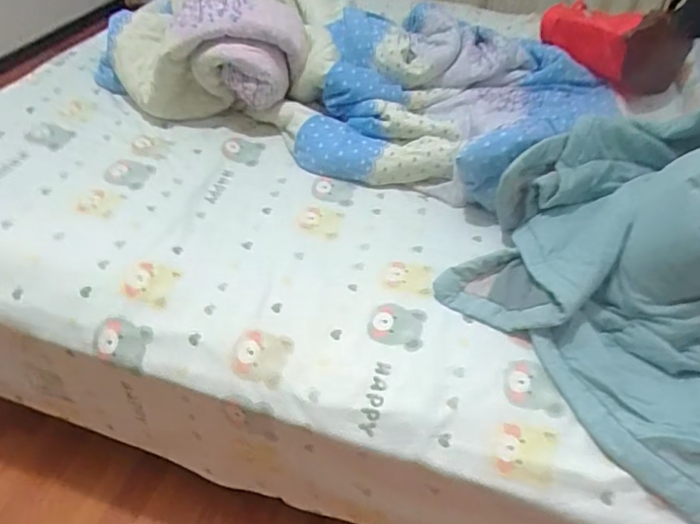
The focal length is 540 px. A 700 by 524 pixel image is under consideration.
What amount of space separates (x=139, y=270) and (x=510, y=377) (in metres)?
0.66

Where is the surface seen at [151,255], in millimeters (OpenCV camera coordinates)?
(-369, -10, 1041)

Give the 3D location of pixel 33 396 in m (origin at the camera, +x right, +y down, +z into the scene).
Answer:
(-0.629, 0.272, 1.111)

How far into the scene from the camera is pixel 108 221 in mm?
1093

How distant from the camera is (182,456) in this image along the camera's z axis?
40.21 inches

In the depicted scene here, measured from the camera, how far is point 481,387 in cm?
82.1

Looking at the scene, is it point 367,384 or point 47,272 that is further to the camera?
point 47,272

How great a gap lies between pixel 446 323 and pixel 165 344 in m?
0.47

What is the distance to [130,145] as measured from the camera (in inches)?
51.71

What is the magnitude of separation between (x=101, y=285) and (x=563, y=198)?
864 millimetres

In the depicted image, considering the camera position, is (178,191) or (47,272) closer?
(47,272)

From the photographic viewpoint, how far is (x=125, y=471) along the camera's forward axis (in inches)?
49.27

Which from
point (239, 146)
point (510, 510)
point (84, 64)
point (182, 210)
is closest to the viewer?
point (510, 510)

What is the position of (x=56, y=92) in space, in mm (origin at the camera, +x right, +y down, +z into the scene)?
(-758, -436, 1486)

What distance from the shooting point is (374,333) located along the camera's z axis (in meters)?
0.90

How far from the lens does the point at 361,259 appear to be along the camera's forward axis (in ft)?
3.43

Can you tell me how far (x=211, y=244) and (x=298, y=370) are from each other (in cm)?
34.6

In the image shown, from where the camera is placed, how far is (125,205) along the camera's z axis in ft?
3.73

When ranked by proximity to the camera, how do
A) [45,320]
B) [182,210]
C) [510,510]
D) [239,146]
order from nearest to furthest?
[510,510]
[45,320]
[182,210]
[239,146]

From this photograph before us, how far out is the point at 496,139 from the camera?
1.01 metres

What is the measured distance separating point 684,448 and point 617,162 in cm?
59.2

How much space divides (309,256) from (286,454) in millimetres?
367

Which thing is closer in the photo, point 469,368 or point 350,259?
point 469,368
